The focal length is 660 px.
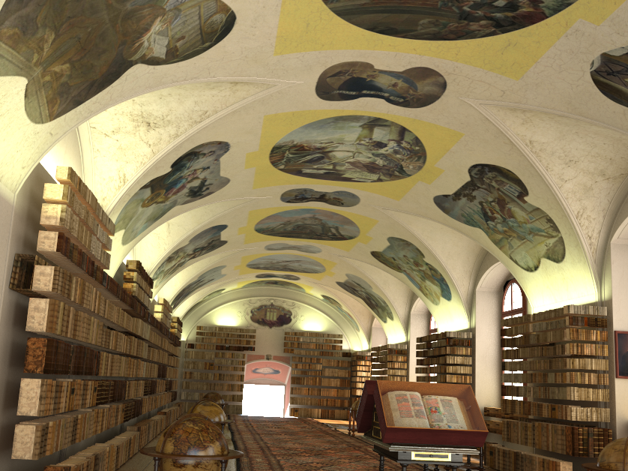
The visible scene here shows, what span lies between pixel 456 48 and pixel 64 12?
6.38m

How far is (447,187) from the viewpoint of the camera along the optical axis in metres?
17.0

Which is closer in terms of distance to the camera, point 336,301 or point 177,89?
point 177,89

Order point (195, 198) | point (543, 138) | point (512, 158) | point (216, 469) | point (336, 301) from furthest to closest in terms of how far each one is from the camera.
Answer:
point (336, 301) → point (195, 198) → point (512, 158) → point (543, 138) → point (216, 469)

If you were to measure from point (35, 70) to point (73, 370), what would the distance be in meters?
4.91

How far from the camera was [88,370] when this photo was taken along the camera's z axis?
11.5 metres

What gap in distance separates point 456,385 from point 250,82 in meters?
6.45

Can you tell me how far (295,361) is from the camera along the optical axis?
127ft

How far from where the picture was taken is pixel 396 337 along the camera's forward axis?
31.5m

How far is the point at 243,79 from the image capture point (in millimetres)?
11697

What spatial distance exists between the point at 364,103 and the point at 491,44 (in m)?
3.25

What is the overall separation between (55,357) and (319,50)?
6425mm

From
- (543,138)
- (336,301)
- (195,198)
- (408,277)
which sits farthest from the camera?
(336,301)

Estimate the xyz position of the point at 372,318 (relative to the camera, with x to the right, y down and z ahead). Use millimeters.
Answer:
(3328, 4692, 37499)

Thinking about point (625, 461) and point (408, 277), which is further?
point (408, 277)

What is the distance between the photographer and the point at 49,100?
8438 millimetres

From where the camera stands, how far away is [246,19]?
978 centimetres

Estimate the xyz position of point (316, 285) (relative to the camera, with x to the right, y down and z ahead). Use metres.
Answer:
(0.14, 2.72, 36.05)

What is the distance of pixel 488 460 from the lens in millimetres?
16901

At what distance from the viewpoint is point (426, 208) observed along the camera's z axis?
19.0 meters

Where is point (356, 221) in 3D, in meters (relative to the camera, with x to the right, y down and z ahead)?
(1.42, -0.46, 22.47)

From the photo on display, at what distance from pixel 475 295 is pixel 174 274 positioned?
11.0 m
